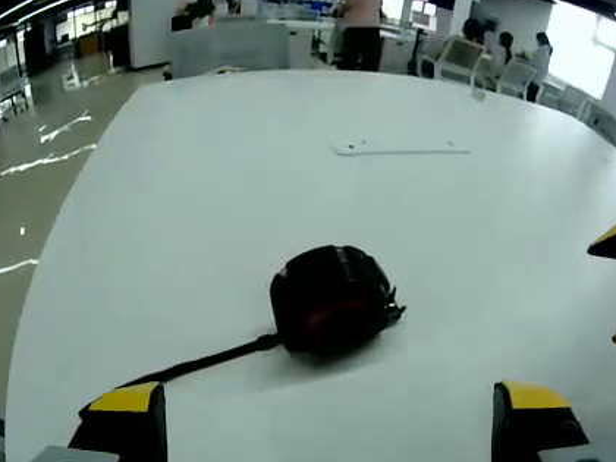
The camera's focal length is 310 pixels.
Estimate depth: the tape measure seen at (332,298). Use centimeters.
19.5 cm
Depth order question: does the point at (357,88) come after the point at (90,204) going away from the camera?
Yes
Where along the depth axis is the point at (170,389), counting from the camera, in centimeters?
20.4 cm
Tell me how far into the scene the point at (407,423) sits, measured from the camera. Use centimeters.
19.3 cm
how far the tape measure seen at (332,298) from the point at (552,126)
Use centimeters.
128.3 cm
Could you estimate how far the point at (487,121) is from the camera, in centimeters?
75.7 cm
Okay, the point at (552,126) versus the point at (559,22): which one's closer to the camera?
The point at (552,126)
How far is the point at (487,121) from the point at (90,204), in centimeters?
96.0 cm
